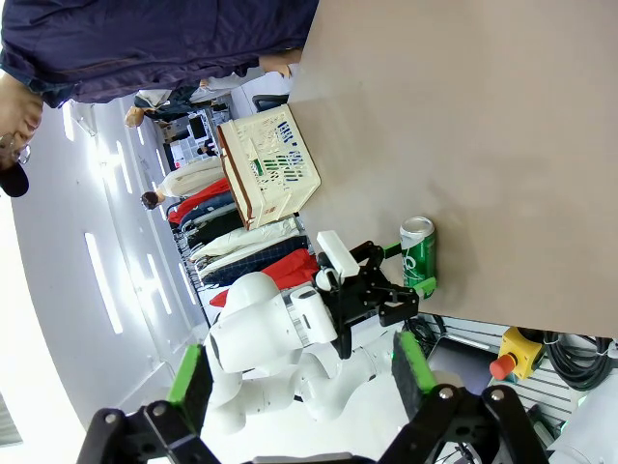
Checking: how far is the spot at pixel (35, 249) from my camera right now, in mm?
The camera is 2029 millimeters from the spot at pixel (35, 249).
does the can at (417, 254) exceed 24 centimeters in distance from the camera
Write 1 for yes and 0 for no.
1
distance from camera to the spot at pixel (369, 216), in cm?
Maybe 71.2 centimeters.
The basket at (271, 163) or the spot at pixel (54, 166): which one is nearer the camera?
The basket at (271, 163) is nearer.
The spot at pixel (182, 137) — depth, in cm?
The depth is 555.5 centimeters.
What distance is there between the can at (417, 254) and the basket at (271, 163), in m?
Looks like 0.513 meters.
